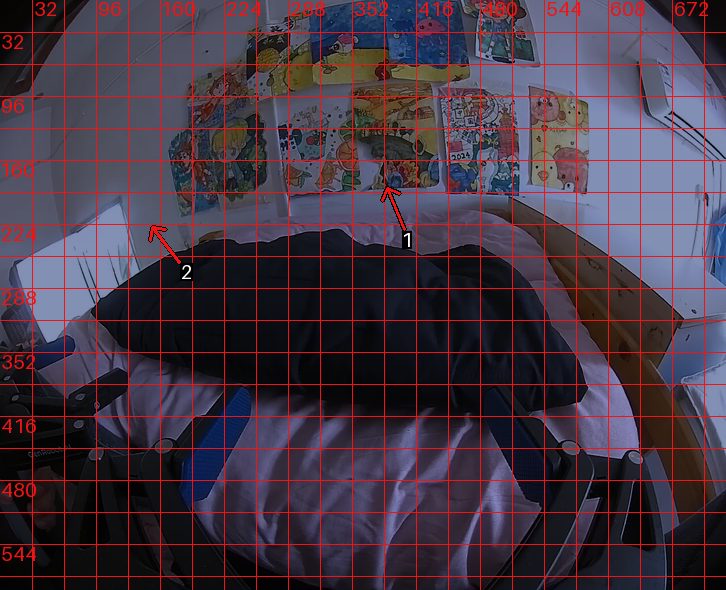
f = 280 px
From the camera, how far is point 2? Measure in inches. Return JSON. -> {"answer_in": 41.9}
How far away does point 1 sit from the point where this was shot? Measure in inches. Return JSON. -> {"answer_in": 34.5}
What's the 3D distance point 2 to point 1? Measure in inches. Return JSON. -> {"answer_in": 46.2}
